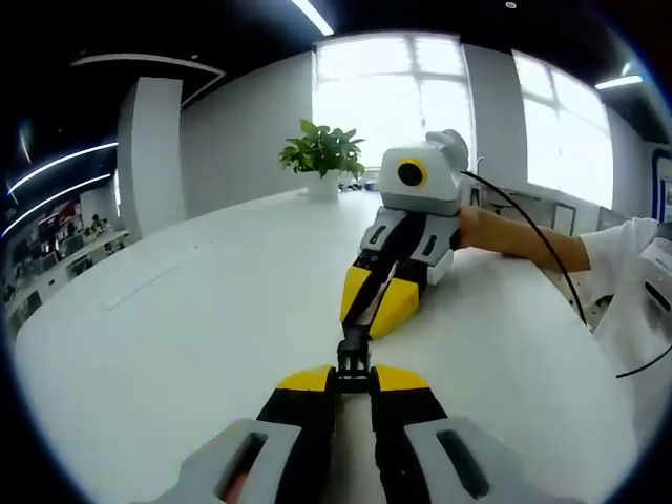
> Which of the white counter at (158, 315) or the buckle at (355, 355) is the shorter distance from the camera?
the buckle
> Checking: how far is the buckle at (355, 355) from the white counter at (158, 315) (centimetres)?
approx. 21.3 cm
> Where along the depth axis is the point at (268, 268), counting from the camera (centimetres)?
approx. 27.4 cm
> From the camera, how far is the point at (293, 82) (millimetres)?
approx. 1899 mm
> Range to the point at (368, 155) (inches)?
approx. 86.7 in
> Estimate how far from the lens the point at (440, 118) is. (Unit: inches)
approx. 72.1 in
